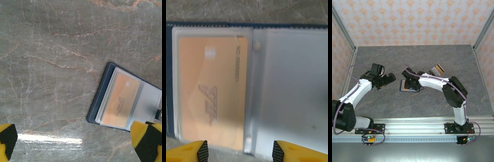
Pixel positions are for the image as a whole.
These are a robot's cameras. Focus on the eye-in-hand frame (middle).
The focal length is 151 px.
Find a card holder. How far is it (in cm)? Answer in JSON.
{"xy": [299, 88], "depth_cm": 9.9}
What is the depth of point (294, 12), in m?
0.101
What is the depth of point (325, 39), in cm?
9.1
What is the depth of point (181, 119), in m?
0.129
